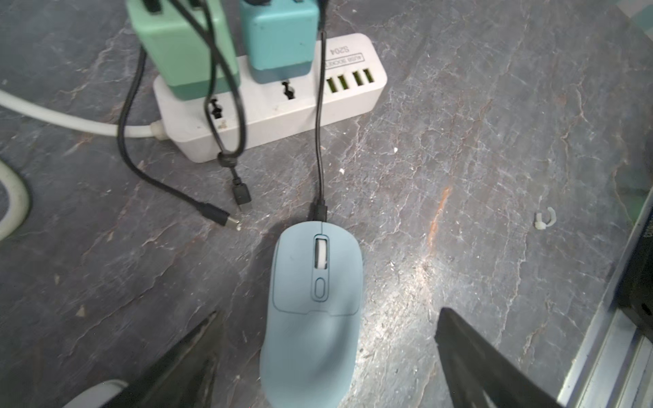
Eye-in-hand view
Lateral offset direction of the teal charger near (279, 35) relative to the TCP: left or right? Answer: left
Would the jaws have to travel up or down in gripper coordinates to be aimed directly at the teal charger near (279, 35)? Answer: up
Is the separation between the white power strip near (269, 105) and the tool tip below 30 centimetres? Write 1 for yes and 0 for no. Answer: 1
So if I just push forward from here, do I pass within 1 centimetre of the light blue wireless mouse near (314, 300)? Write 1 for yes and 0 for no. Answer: 0
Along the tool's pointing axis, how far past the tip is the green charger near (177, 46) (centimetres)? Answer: 6.7
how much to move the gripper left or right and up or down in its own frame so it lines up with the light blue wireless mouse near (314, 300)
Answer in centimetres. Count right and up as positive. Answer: [-0.9, -2.1]
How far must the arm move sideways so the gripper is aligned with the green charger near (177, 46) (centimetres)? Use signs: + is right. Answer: -7.4
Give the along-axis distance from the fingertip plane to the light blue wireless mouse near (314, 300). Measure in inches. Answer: 1.2
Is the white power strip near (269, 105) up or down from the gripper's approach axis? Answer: up
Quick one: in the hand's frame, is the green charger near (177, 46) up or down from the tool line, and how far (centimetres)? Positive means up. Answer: 10.0
